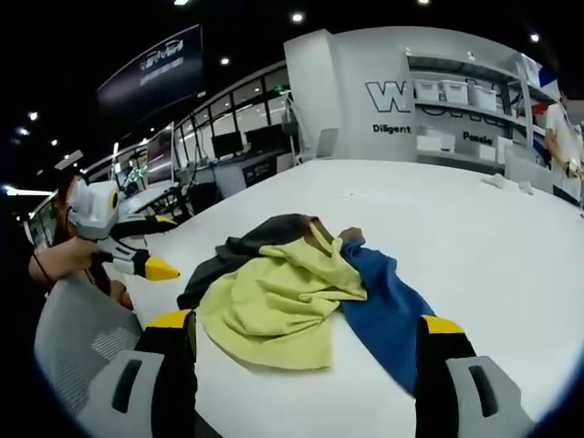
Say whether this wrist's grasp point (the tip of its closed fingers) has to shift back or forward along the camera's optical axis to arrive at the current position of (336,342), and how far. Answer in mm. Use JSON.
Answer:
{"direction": "forward", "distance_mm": 56}

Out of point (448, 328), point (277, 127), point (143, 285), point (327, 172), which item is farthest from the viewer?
point (277, 127)

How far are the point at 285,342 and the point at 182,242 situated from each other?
1.396 feet

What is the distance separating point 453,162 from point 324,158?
5.409ft

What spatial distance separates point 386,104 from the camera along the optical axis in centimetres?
200.5

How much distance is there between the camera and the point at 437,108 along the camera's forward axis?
1627 mm

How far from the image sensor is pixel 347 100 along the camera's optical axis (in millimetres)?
2228

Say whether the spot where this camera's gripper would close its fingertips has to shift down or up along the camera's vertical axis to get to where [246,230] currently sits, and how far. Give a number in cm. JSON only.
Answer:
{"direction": "up", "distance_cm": 5.3}

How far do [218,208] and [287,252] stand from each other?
1.518 feet

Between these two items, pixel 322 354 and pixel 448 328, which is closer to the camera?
pixel 448 328

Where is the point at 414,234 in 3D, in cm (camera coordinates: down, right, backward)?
(0.9, 22.0, -33.4)

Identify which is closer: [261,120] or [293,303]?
[293,303]

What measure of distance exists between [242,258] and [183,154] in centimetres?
644.2

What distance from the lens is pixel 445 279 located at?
0.220 metres

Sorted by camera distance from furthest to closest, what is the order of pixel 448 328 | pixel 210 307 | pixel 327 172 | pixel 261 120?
pixel 261 120 → pixel 327 172 → pixel 210 307 → pixel 448 328

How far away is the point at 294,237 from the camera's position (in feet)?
1.139

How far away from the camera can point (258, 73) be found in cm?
276.3

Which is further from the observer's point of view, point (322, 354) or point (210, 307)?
point (210, 307)

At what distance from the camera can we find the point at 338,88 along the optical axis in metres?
2.051

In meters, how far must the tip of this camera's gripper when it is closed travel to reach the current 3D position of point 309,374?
0.094

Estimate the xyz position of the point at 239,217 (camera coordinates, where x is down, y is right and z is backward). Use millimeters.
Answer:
(-34, -182, -535)

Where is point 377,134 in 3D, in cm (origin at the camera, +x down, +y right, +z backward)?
(-130.1, 102.3, -227.9)

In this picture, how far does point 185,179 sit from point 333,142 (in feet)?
12.984

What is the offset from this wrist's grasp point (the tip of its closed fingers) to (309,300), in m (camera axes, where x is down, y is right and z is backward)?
(0.026, -0.003, -0.082)

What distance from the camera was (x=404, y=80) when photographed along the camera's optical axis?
5.545 feet

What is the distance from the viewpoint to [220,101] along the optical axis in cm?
365.8

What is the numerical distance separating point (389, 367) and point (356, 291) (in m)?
0.105
